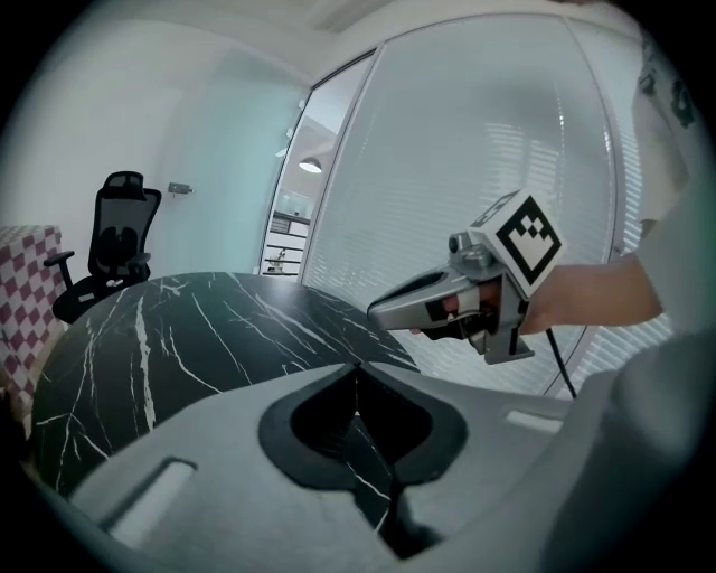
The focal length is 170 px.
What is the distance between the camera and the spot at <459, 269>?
approximately 15.2cm
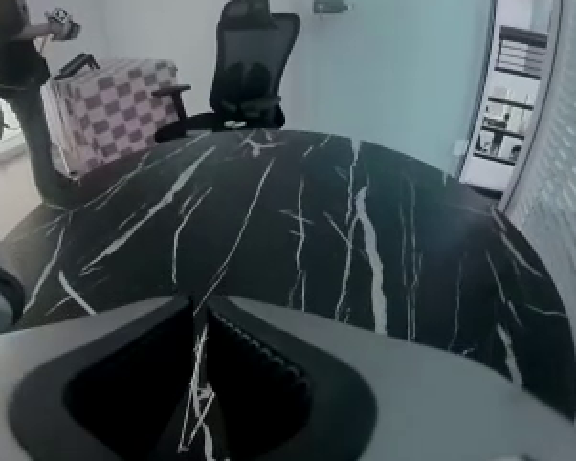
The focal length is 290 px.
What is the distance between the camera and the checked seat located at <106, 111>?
approximately 112.8cm
